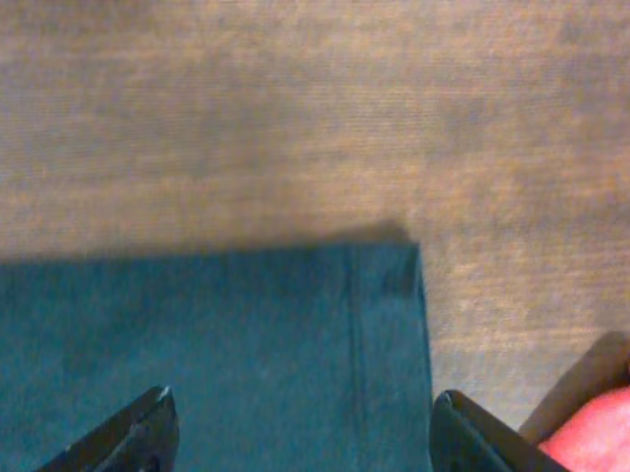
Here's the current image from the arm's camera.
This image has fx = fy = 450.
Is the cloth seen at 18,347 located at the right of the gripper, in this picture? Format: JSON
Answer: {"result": false}
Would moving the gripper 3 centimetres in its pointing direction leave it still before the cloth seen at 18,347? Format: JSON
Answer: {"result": true}
